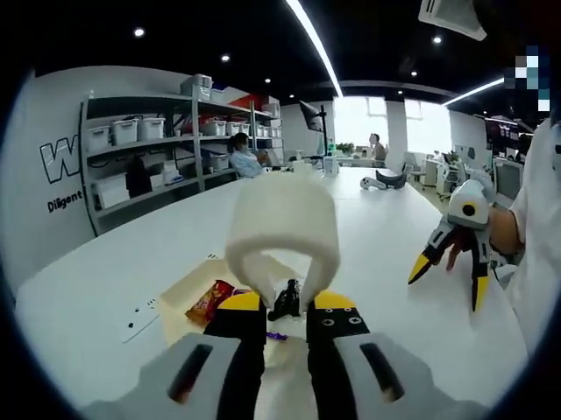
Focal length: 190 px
larger camera distance the point at (404, 162) or the point at (315, 129): The point at (404, 162)
the point at (327, 59) depth value: 8 feet
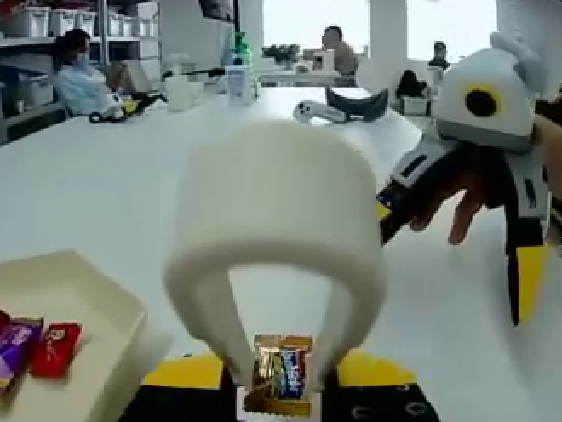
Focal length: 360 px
larger camera distance the point at (164, 150) or the point at (28, 97): The point at (28, 97)
the point at (477, 5) depth value: 15 feet
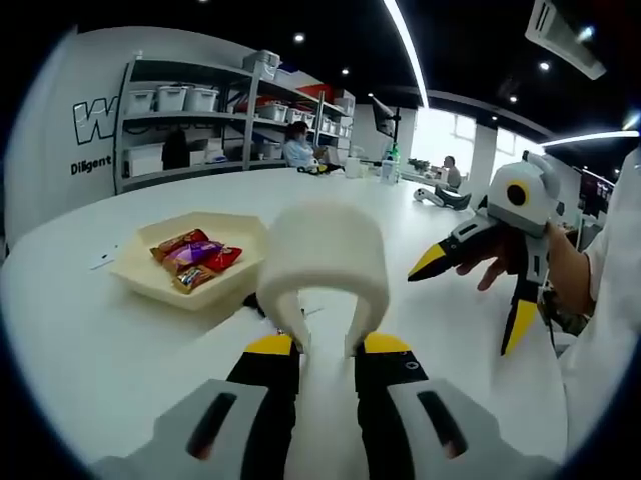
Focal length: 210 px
larger camera distance the point at (398, 95) or the point at (392, 284): The point at (398, 95)
